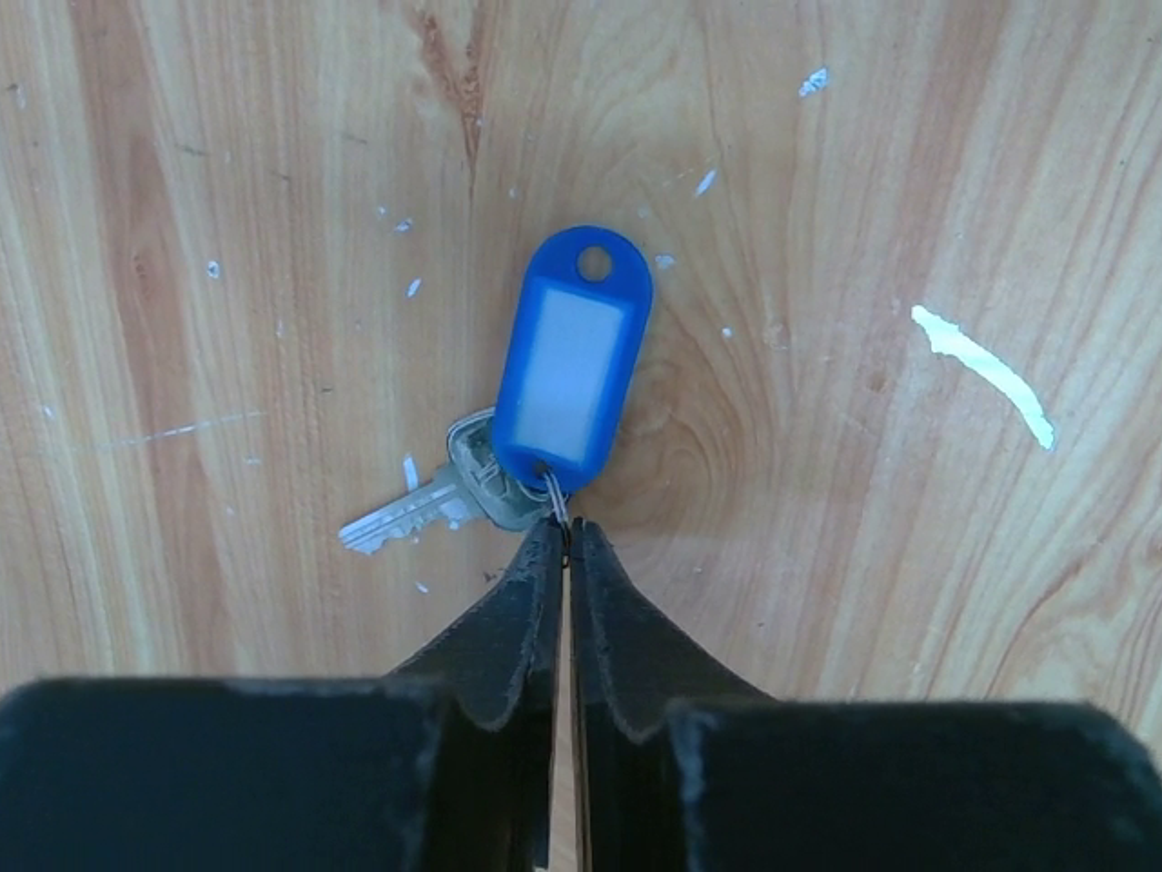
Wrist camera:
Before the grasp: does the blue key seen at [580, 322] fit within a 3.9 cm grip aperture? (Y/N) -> Y
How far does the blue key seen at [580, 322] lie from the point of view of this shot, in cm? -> Roughly 12.6 cm from the viewpoint.
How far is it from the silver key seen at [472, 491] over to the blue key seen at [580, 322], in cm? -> About 4.5 cm apart.
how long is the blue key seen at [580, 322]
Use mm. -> I'd put the blue key seen at [580, 322] at 45 mm.
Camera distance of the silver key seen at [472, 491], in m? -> The depth is 0.153 m.
